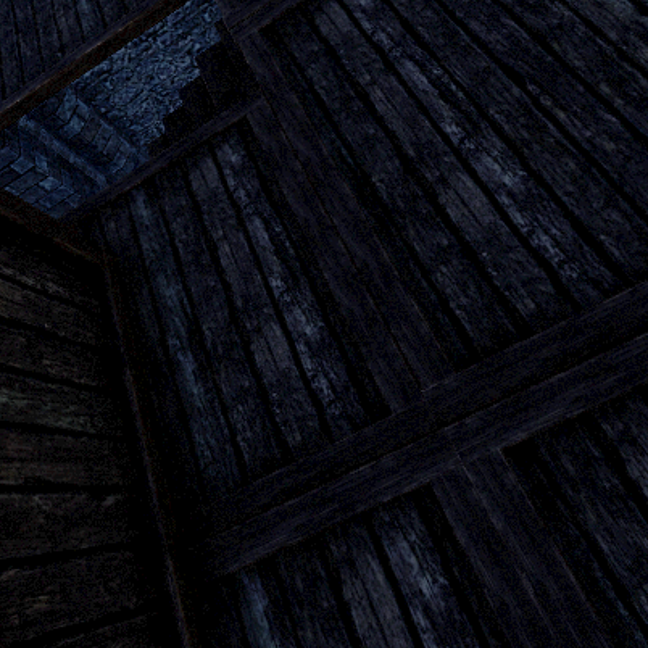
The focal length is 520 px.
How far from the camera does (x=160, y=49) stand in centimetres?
1355

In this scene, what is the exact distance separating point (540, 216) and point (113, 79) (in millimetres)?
14994

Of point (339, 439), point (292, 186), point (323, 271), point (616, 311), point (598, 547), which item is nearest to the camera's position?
point (598, 547)

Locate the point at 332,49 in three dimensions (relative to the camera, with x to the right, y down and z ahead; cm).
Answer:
(5, -177, 311)

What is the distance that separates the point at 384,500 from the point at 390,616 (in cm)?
41

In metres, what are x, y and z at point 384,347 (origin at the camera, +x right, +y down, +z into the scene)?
(0.27, 0.09, 2.48)

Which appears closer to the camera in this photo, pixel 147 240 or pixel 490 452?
pixel 490 452

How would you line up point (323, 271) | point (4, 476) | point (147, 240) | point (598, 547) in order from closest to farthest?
1. point (4, 476)
2. point (598, 547)
3. point (323, 271)
4. point (147, 240)

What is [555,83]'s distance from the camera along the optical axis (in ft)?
8.51

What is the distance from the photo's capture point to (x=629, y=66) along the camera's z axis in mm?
2499

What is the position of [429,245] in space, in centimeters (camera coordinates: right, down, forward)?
(51, -40, 258)

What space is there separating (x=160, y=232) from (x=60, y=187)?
283cm

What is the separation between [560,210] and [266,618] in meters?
2.20

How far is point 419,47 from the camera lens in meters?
2.90

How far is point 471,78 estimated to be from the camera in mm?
2746

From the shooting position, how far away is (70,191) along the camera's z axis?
17.2ft

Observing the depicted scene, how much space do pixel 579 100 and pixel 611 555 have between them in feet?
6.46

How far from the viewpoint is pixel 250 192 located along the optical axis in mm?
3000

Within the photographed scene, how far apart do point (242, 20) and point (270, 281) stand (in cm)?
206

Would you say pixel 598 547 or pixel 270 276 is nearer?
pixel 598 547

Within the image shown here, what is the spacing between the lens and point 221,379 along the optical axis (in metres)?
2.73

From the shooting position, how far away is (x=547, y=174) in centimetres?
249

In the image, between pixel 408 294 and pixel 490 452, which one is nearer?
pixel 490 452
